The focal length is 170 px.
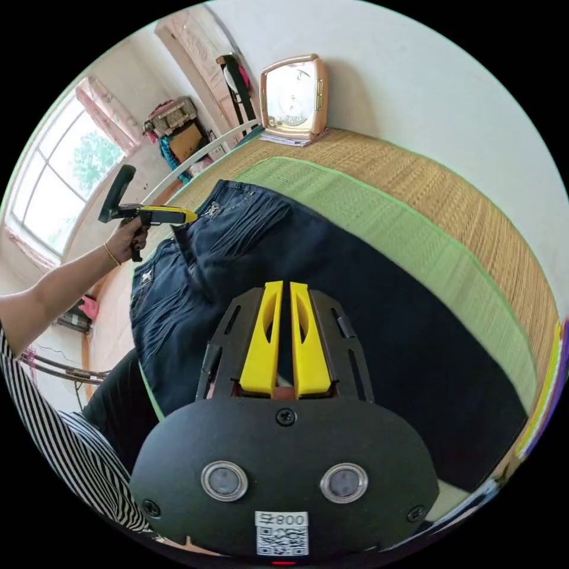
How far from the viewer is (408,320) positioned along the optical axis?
6.82 inches

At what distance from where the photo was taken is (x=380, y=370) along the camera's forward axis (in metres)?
0.164

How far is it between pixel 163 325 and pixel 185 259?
141 mm

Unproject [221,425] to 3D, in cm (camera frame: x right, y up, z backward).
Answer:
(-2.1, -4.3, -4.1)

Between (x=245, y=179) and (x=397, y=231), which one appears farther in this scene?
(x=245, y=179)

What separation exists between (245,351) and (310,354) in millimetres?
29

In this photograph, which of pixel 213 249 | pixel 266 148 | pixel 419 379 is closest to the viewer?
pixel 419 379

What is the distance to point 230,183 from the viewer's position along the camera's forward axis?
1.243ft

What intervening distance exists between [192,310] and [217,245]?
5.10 inches

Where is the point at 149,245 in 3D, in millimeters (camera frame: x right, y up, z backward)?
(-459, 153, -437)

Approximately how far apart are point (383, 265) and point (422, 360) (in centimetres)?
13.5

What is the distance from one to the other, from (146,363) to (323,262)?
373 millimetres

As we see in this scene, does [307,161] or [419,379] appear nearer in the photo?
[419,379]

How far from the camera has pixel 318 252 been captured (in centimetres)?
23.8

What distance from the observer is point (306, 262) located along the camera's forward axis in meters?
0.236

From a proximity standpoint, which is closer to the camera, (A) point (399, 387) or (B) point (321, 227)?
(A) point (399, 387)

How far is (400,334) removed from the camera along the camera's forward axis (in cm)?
17.1

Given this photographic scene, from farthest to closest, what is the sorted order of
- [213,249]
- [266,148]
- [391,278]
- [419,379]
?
[266,148] → [213,249] → [391,278] → [419,379]

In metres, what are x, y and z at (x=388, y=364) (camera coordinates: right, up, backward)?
(0.121, -0.087, -0.163)

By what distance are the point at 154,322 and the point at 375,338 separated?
0.384m

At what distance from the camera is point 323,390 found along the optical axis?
5.9 cm

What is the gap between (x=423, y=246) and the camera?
0.655 ft

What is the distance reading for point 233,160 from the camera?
0.487 m
